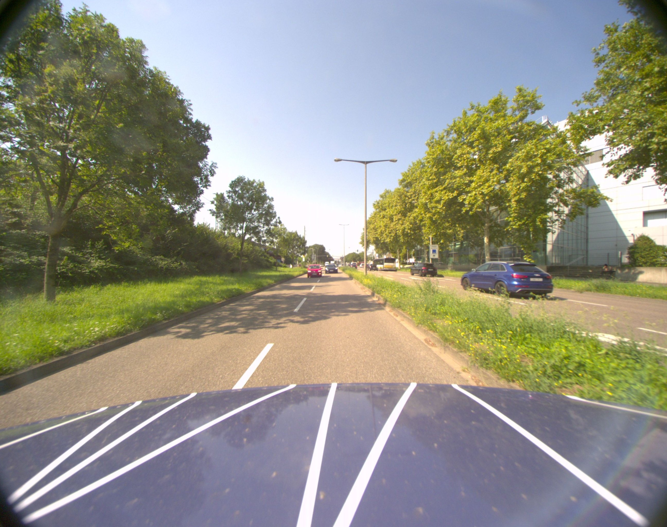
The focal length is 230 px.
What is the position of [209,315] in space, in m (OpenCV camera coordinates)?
(-4.24, 1.67, 7.90)

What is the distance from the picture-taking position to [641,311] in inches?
315

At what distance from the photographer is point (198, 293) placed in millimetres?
10779

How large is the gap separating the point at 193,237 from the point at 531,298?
2500cm

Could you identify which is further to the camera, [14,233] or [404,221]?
[404,221]

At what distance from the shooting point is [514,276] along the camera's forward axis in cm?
958

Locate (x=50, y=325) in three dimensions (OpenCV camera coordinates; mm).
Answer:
(-7235, 1520, 5966)

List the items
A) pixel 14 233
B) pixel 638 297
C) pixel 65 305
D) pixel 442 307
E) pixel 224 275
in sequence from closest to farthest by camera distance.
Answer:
pixel 442 307
pixel 65 305
pixel 638 297
pixel 14 233
pixel 224 275

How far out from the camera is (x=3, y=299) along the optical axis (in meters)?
7.69

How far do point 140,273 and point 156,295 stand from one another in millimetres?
5354

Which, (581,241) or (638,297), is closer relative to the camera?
(638,297)

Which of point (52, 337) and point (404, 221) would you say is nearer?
point (52, 337)

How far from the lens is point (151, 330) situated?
5692 millimetres

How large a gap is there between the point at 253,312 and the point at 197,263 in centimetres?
1517

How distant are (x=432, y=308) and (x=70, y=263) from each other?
51.1 feet

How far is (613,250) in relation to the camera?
37517 millimetres

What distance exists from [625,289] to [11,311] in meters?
23.7

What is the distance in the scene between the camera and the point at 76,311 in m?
7.06

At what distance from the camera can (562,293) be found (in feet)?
26.9

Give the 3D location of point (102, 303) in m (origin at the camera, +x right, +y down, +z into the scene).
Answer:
(-8.39, 1.35, 8.46)

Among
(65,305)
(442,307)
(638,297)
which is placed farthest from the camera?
(638,297)

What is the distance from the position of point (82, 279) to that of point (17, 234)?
376cm

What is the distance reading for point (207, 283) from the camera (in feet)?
49.5
